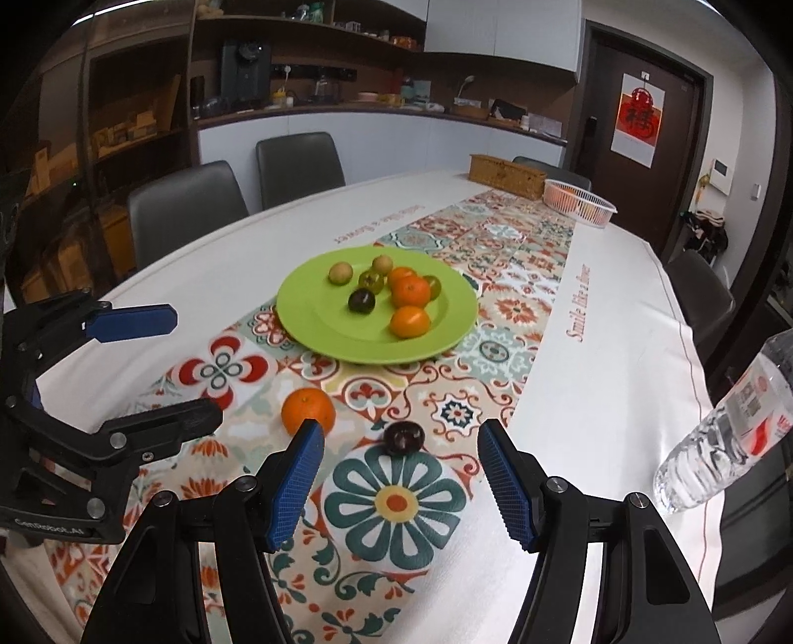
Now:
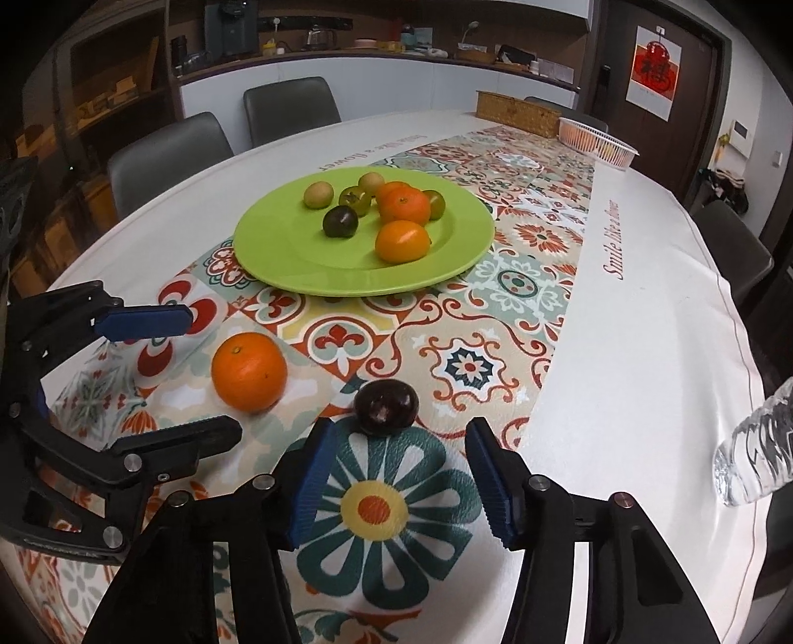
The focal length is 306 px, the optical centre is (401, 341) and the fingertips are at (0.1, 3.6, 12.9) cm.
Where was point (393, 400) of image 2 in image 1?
[409, 433]
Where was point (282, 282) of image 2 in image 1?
[321, 349]
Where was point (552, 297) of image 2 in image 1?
[520, 361]
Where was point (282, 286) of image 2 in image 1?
[321, 352]
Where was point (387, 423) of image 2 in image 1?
[405, 448]
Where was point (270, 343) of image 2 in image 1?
[325, 395]
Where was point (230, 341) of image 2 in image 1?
[297, 393]
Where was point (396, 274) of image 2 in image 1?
[406, 347]
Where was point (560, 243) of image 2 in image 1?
[531, 315]
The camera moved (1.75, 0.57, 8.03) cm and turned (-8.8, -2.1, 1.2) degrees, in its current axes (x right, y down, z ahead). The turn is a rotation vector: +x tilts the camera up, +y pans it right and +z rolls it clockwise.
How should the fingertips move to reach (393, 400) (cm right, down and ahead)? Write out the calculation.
In image 1: (409, 433)
Lens distortion: small
Corrected for the turn = (409, 433) rotated by (8.8, 2.1, -1.2) degrees = (421, 383)
Disparity in x = 421 - 393 = 28 px
Pixels from centre = 421 - 401 = 20 px
Depth = (focal length × move right - pixels from centre × move ahead) / disparity = (306 × 1.75 - 20 × 8.03) / 28 = (535.5 - 160.6) / 28 = 374.9 / 28 = 13.4 cm
Right of the camera = (x - centre x) × depth / focal length = (393 - 401) × 13.4 / 306 = -0.4 cm
Down from the camera = (y - centre y) × depth / focal length = (400 - 341) × 13.4 / 306 = 2.6 cm
Offset = (right, down, depth) - fingertips = (-0.4, 2.6, 13.4) - (0.1, 3.6, 12.9) = (-0.5, -1.0, 0.5) cm
Is that point where the fingertips would close? maybe
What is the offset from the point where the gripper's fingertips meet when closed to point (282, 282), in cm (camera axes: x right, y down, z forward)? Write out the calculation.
In image 1: (321, 349)
Lens distortion: too large to triangulate
Depth by eye ≈ 17.6 cm
Right of the camera ≈ -7.3 cm
Down from the camera ≈ -3.6 cm
Offset = (right, down, depth) - fingertips = (-7.3, -3.6, 17.6) - (0.1, 3.6, 12.9) = (-7.4, -7.2, 4.7) cm
Is that point where the fingertips would close? no
